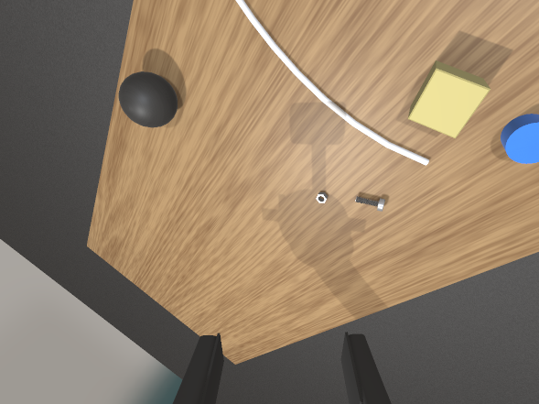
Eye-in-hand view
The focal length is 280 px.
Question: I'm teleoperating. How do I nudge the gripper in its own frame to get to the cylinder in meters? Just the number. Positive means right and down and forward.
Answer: 0.206, -0.043, 0.154

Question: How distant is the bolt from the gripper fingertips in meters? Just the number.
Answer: 0.255

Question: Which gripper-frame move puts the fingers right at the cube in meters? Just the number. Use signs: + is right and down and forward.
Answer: 0.133, -0.074, 0.161

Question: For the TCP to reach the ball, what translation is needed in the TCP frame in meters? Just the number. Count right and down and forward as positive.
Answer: -0.158, -0.060, 0.277

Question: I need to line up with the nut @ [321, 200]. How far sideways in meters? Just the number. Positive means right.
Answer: 0.049

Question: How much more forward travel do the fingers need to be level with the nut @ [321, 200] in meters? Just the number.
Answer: 0.260

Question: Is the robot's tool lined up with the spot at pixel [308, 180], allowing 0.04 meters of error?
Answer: no

